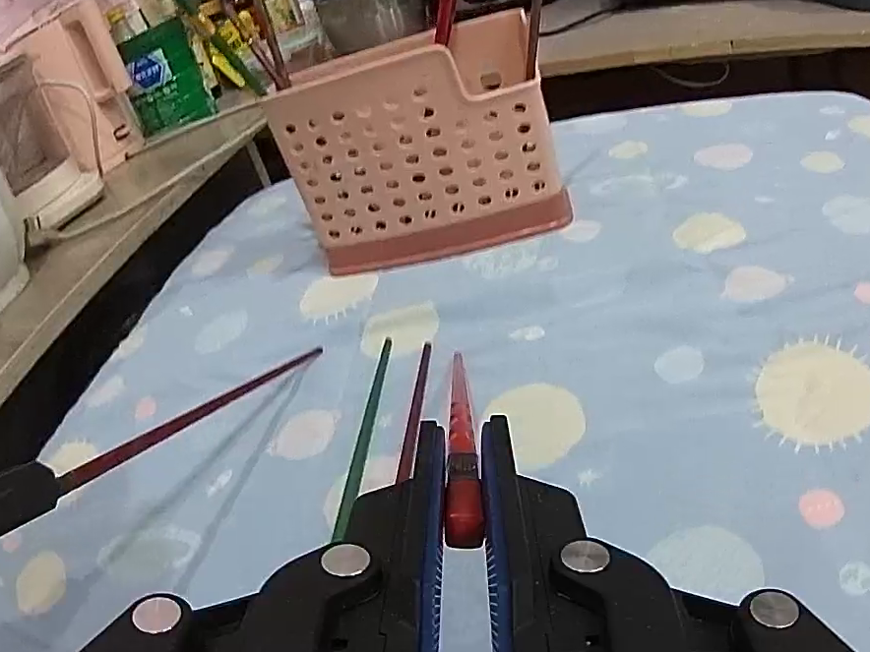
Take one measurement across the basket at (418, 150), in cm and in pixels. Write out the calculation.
True size ≈ 18.1 cm
Edges: (294, 180), (547, 115)
Size in pixels = sqrt((547 - 294)^2 + (180 - 115)^2) = 261 px
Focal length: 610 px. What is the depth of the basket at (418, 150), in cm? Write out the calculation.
Distance from the camera = focal length * true size / size in pixels = 610 * 18.1 / 261 = 42.3 cm
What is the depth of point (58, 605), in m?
0.254
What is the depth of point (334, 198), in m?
0.423
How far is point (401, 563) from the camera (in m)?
0.080
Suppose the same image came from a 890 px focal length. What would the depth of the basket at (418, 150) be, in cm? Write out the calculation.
Distance from the camera = focal length * true size / size in pixels = 890 * 18.1 / 261 = 61.7 cm
